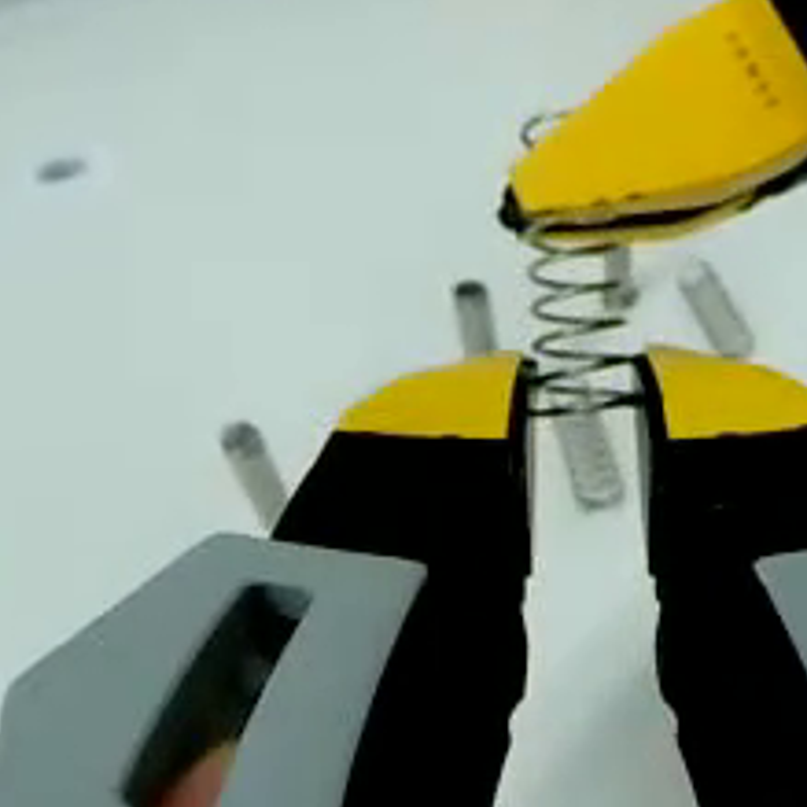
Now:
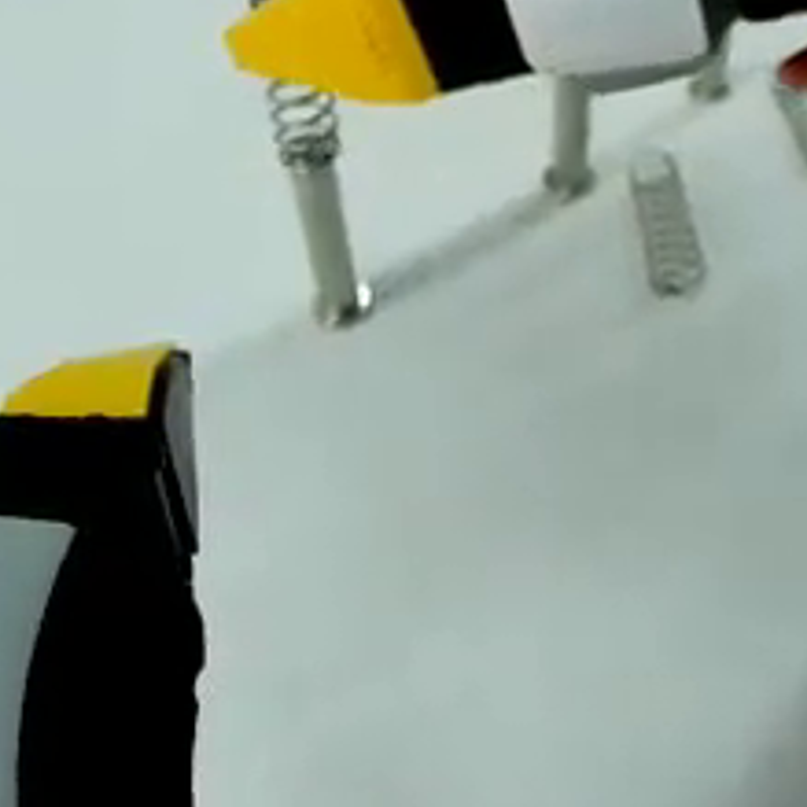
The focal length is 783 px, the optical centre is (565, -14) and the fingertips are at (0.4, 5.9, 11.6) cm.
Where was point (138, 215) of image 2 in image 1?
[111, 478]
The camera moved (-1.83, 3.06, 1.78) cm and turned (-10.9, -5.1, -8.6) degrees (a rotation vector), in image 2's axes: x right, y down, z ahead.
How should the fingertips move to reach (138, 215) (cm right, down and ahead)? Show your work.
In image 1: (111, 478)
Lens distortion: too large to triangulate
Depth ~ 22.4 cm
Right of the camera ~ -14.2 cm
Down from the camera ~ 7.6 cm
Offset = (right, down, depth) - fingertips = (-14.2, 7.6, 22.4) - (0.4, 5.9, 11.6) = (-14.6, 1.7, 10.8) cm
Between the fingers? no
